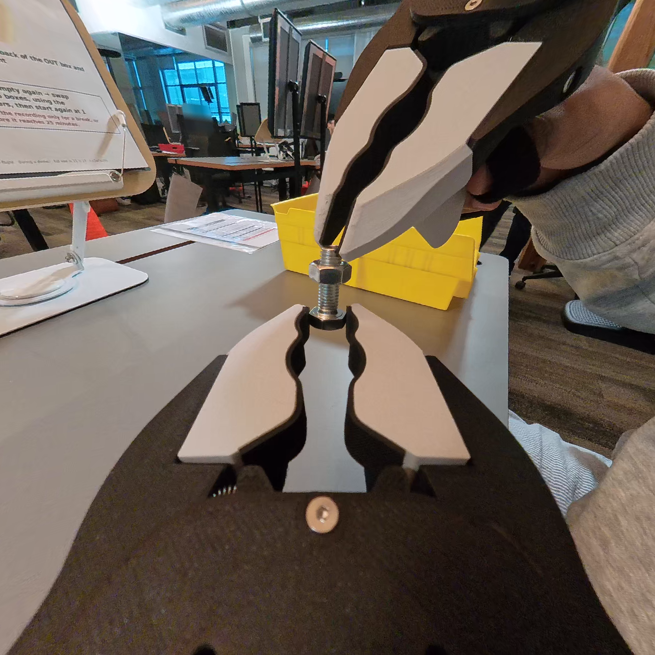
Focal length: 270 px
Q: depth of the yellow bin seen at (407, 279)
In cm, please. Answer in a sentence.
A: Looking through the camera, the yellow bin seen at (407, 279) is about 36.7 centimetres away.
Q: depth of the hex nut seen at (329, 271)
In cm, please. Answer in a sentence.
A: Looking through the camera, the hex nut seen at (329, 271) is about 11.5 centimetres away.
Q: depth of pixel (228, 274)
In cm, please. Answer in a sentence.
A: Looking through the camera, pixel (228, 274) is about 44.6 centimetres away.
